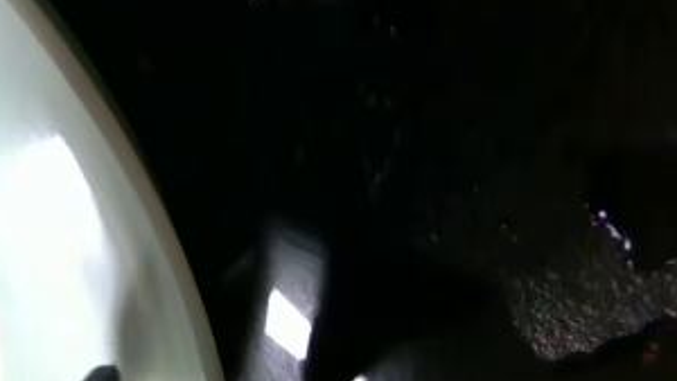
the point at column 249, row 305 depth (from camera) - 9.6 centimeters.
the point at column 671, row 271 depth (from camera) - 9.2 centimeters.
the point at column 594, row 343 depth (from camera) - 9.7 centimeters.
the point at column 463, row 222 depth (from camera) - 9.0 centimeters.
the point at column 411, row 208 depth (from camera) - 8.9 centimeters.
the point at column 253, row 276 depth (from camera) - 9.4 centimeters.
